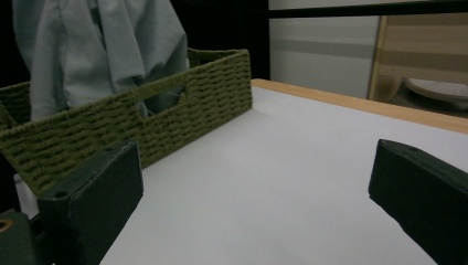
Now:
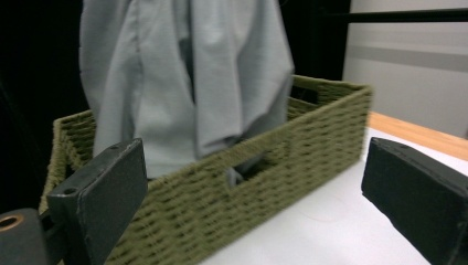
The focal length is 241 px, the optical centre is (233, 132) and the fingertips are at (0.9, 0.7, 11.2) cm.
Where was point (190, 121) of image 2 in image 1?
[105, 65]
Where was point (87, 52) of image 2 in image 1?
[20, 18]
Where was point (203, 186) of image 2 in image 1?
[121, 113]
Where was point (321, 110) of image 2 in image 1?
[208, 65]
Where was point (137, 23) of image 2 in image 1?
out of view
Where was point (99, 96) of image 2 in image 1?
[32, 53]
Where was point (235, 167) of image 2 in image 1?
[145, 101]
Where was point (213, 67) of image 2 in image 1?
[114, 25]
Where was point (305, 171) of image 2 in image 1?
[204, 111]
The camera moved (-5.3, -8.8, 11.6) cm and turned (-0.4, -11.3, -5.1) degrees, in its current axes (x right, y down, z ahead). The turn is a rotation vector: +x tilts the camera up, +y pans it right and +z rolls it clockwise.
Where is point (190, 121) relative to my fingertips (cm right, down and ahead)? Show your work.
Match in image 1: (105, 65)
Lens distortion: small
Without the rotation = (105, 65) rotated by (0.4, 11.3, 5.1) degrees = (166, 60)
Parallax in y = 60 - 121 = -61 px
Pixels from centre = 60 - 132 = -72 px
Depth = (focal length * move down - pixels from centre * move ahead) / parallax = (241 * (-8.8) - (-72) * 11.6) / (-61) = (-2120.8 - (-835.2)) / (-61) = -1285.6 / (-61) = 21.1 cm
Right of the camera = (x - centre x) * depth / focal length = (190 - 233) * 21.1 / 241 = -3.8 cm
Down from the camera = (y - centre y) * depth / focal length = (121 - 132) * 21.1 / 241 = -1.0 cm
Offset = (right, down, depth) - fingertips = (-3.8, -1.0, 21.1) - (0.9, 0.7, 11.2) = (-4.7, -1.7, 9.9) cm
If I closed now, would that point be between the fingertips? no
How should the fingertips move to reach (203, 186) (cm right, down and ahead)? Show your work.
Match in image 1: (121, 113)
Lens distortion: small
Without the rotation = (121, 113) rotated by (0.4, 11.3, 5.1) degrees = (176, 105)
Parallax in y = 105 - 186 = -81 px
Pixels from centre = 105 - 132 = -27 px
Depth = (focal length * move down - pixels from centre * move ahead) / parallax = (241 * (-8.8) - (-27) * 11.6) / (-81) = (-2120.8 - (-313.2)) / (-81) = -1807.6 / (-81) = 22.3 cm
Right of the camera = (x - centre x) * depth / focal length = (203 - 233) * 22.3 / 241 = -2.8 cm
Down from the camera = (y - centre y) * depth / focal length = (186 - 132) * 22.3 / 241 = 5.0 cm
Offset = (right, down, depth) - fingertips = (-2.8, 5.0, 22.3) - (0.9, 0.7, 11.2) = (-3.7, 4.3, 11.1) cm
If I closed now, would that point be between the fingertips? no
